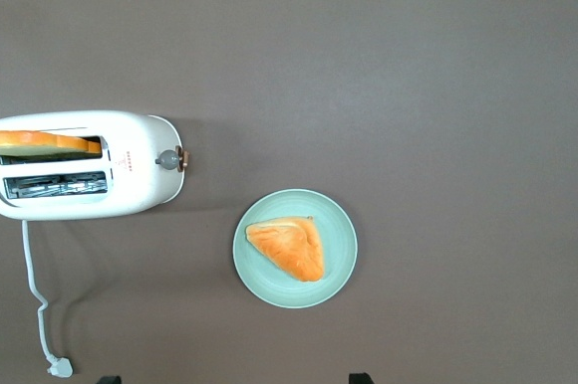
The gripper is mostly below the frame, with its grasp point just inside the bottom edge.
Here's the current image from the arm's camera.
In this image, the toaster at (136, 174) sits on the gripper's left.
In the eye-in-hand camera, the up/down gap between the gripper's aim and the toaster at (136, 174) is 9.1 centimeters up.
The remaining forward travel before the fingers are even with the toaster at (136, 174) is 31.6 centimeters.
